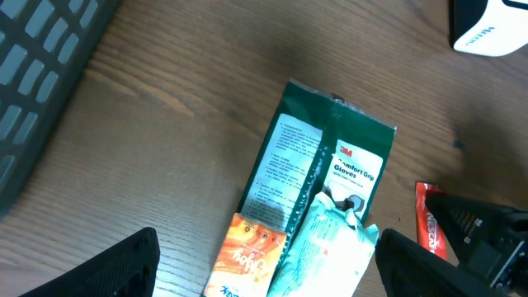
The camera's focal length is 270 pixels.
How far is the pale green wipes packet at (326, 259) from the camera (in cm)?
25.6
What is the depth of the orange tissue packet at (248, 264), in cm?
23.2
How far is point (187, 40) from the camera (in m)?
0.291
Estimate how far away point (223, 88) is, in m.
0.291
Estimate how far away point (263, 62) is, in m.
0.303
